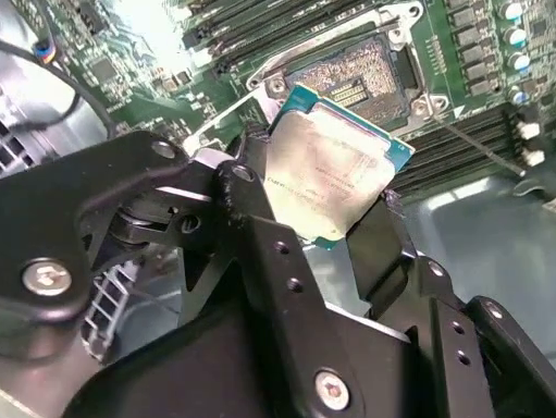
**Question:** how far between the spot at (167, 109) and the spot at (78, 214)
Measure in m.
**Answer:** 0.199 metres.

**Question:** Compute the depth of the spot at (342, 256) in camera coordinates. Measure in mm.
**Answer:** 302 millimetres.

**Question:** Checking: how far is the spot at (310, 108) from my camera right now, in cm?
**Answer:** 13.3 centimetres.

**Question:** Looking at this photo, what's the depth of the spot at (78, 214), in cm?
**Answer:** 7.3 centimetres.

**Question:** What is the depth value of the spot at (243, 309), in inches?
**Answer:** 3.0 inches.

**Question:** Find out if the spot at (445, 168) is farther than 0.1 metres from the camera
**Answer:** Yes.

